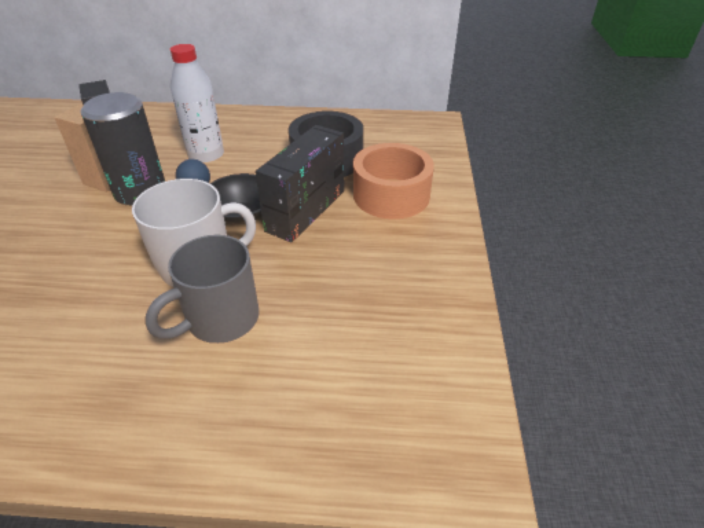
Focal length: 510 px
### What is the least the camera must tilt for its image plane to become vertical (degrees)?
43

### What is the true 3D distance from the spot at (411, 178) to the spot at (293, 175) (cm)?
19.1

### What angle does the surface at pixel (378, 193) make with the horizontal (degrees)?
90

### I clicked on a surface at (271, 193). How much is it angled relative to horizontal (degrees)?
90

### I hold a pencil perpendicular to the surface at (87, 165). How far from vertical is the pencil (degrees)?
90

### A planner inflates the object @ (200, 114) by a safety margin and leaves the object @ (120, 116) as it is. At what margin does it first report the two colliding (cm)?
5.8

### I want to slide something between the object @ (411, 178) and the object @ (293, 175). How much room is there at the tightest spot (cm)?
1.2

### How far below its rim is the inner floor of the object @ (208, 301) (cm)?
7.0

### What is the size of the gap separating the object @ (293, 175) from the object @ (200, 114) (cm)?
15.7

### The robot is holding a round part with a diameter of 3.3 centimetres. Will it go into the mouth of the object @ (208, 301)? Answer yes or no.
yes

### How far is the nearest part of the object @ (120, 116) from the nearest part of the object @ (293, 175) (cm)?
15.5

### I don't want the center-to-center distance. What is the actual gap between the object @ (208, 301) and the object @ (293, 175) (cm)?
8.8

